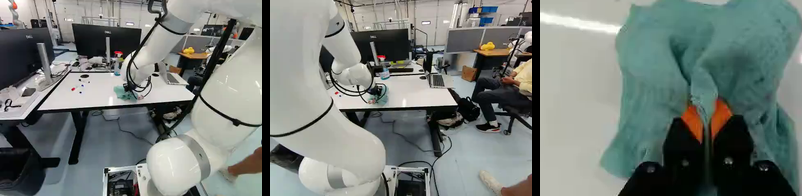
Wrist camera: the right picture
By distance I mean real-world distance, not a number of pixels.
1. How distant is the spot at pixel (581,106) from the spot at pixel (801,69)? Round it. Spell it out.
Twenty-three centimetres.
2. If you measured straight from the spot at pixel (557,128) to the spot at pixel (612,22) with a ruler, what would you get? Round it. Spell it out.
Twelve centimetres.
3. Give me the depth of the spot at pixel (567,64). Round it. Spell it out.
Twenty-six centimetres.
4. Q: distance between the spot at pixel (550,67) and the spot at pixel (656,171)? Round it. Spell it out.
Nineteen centimetres.
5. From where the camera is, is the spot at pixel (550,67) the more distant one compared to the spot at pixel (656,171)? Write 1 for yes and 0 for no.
1
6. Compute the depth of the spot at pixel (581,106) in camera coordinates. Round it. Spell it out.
Twenty-five centimetres.
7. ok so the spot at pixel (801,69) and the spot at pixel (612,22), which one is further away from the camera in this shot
The spot at pixel (612,22).
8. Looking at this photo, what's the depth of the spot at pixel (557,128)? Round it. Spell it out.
Twenty-four centimetres.
